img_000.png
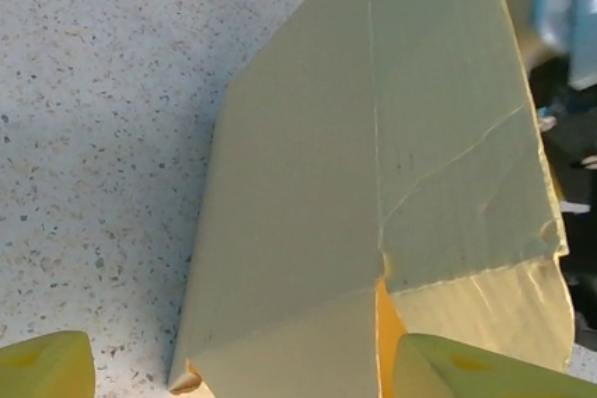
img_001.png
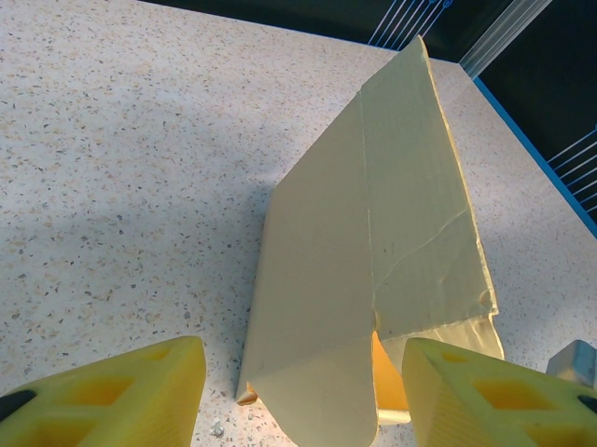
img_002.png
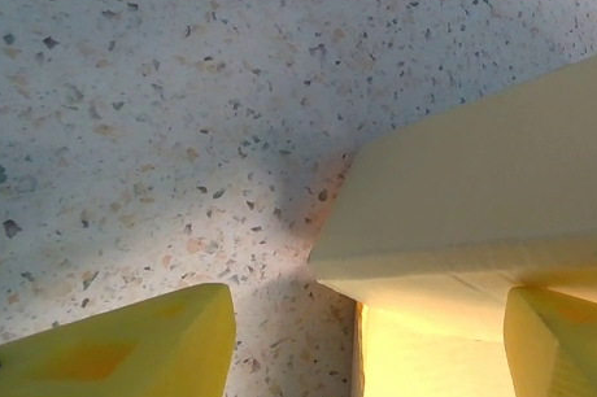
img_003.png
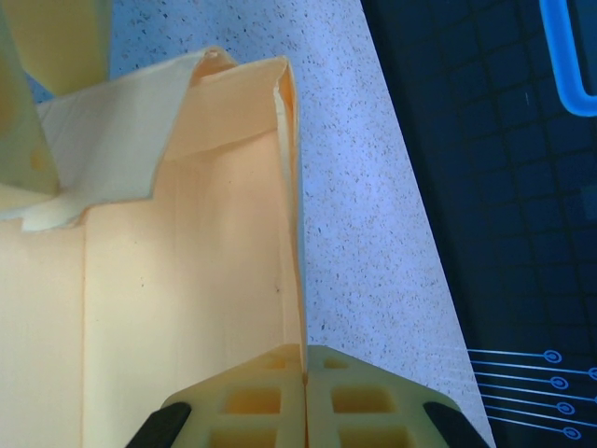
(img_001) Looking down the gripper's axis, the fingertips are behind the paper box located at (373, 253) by 6.0 cm.
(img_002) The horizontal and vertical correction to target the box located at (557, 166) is 3.4 cm right and 2.5 cm up.
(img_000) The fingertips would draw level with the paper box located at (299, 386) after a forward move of 4.6 cm.
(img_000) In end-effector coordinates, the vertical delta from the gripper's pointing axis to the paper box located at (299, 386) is 6.0 cm down.
